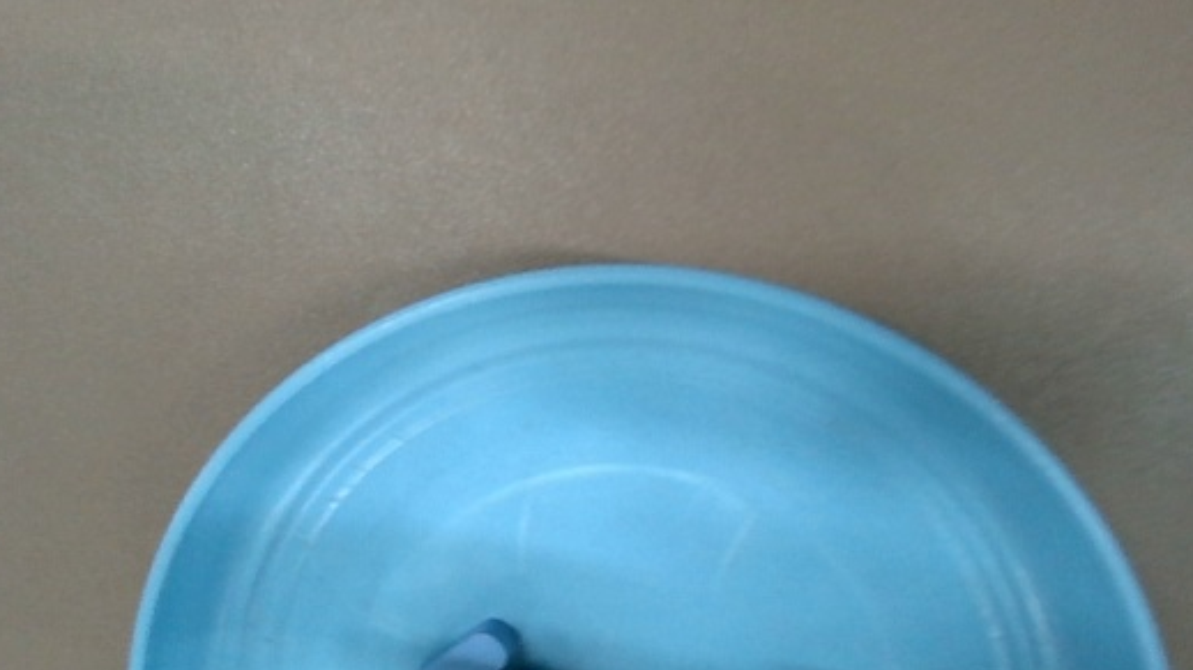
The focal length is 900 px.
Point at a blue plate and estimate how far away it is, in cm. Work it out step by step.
Pixel: (731, 498)
Edges: (139, 629), (1154, 629)
Apparent span = 1154 − 139 = 1015 px
Physical span ≈ 18.5 cm
Distance = focal length × physical span ÷ apparent span = 900 × 18.5 ÷ 1015 = 16.4 cm
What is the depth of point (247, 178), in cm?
18.1
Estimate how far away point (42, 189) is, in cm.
18.7
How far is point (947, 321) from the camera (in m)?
0.17
